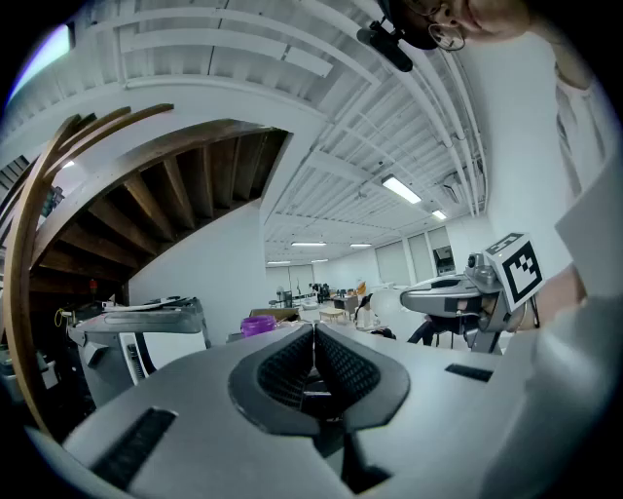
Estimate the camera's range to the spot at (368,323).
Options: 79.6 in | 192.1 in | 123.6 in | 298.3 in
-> 79.6 in
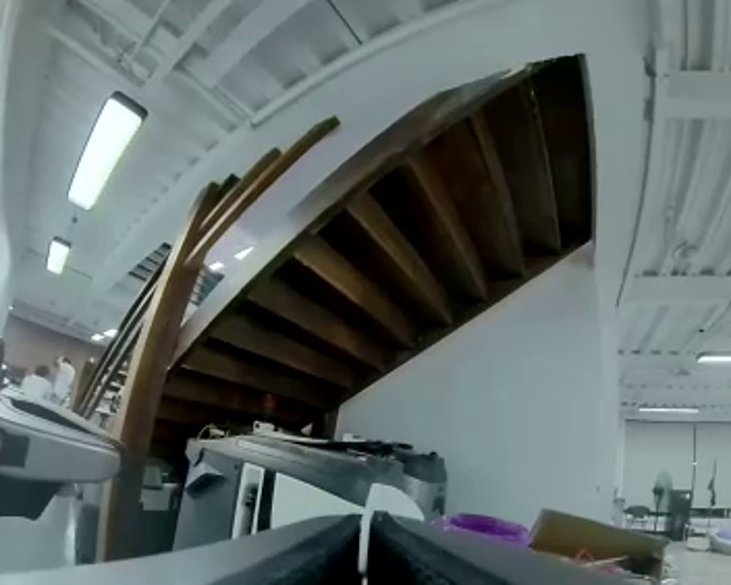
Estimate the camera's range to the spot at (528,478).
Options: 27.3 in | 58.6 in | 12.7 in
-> 58.6 in
